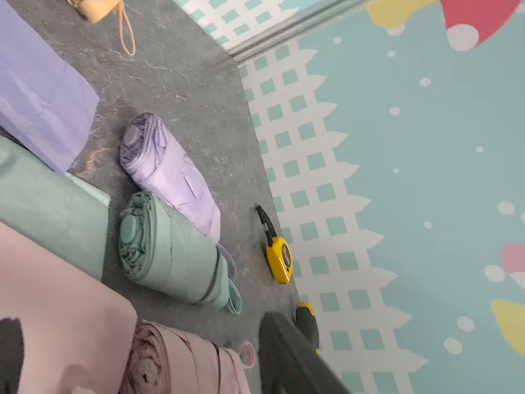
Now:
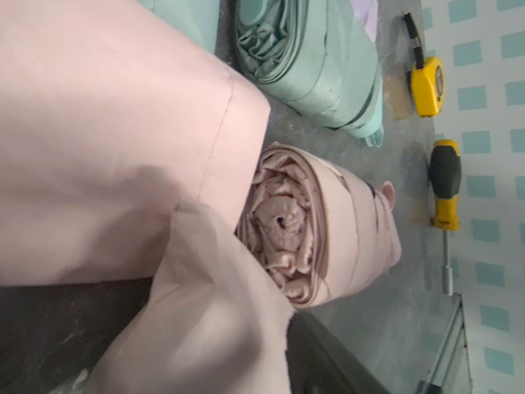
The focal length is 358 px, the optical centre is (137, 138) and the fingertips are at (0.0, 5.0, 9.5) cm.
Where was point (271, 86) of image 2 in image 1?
[139, 281]
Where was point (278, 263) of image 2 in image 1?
out of view
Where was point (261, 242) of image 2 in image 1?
out of view
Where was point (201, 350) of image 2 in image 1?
out of view
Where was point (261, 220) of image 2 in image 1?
[134, 377]
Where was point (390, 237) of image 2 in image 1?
[238, 388]
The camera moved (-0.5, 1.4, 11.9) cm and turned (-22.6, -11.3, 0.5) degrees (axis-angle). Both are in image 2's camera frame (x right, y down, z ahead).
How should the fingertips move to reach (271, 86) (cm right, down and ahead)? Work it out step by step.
Same point in image 1: (139, 281)
Lens distortion: small
With the camera's turn undone = (139, 281) rotated by (22.6, 11.3, -0.5) degrees = (209, 133)
Disparity in x = 209 - 271 = -62 px
Pixels from centre = 209 - 137 = 72 px
Depth = (focal length × move right - pixels from centre × move ahead) / disparity = (358 × (-0.5) - 72 × 11.9) / (-62) = (-179 - 856.8) / (-62) = -1035.8 / (-62) = 16.7 cm
Right of the camera = (x - centre x) × depth / focal length = (271 - 137) × 16.7 / 358 = 6.3 cm
Down from the camera = (y - centre y) × depth / focal length = (86 - 138) × 16.7 / 358 = -2.4 cm
Offset = (right, down, depth) - fingertips = (6.3, -2.4, 16.7) - (0.0, 5.0, 9.5) = (6.3, -7.4, 7.2) cm
Would closing now pinch that exact spot? no
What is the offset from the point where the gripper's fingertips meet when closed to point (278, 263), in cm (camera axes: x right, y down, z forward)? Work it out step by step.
Same point in image 1: out of view, so can't triangulate
Depth ≈ 15.5 cm
Right of the camera ≈ 6.2 cm
Down from the camera ≈ 5.1 cm
Offset = (right, down, depth) - fingertips = (6.2, 5.1, 15.5) - (0.0, 5.0, 9.5) = (6.2, 0.1, 6.0) cm
Would closing now pinch that exact spot? no
